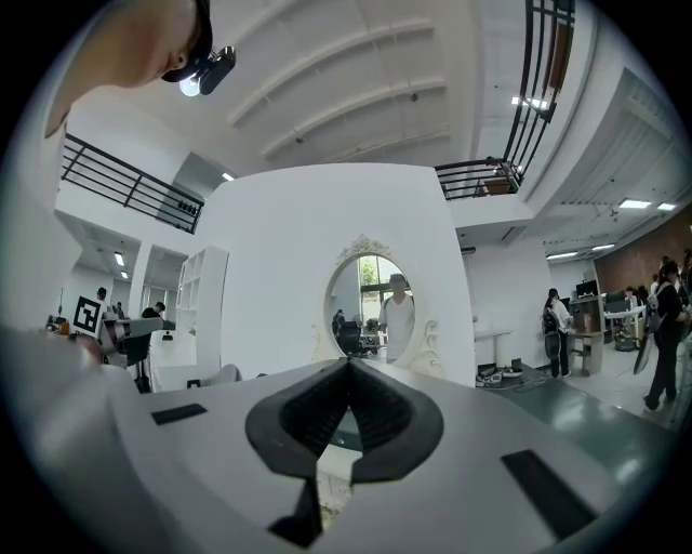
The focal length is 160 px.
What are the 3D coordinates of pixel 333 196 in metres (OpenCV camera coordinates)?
(-0.102, -0.546, 1.025)

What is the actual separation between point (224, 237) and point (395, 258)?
1.979 metres

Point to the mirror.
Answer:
(377, 306)

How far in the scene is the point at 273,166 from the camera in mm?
4541

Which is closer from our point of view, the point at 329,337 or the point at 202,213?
the point at 329,337

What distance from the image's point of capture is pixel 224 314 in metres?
1.323

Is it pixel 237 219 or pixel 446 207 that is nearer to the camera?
pixel 446 207

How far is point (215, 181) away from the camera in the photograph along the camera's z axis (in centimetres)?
366.1

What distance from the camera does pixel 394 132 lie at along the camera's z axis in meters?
3.694

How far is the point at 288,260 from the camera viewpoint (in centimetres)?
106.2

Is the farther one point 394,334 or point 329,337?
point 329,337

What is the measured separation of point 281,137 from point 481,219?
5263mm

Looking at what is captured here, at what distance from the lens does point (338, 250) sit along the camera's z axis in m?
0.904

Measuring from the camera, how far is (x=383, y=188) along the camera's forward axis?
2.911 ft

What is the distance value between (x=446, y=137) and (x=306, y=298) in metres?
5.914

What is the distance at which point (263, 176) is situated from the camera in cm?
158.5

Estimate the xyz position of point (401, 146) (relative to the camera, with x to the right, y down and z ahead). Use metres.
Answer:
(1.604, -3.973, 4.030)

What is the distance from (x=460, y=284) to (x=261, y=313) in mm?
1230
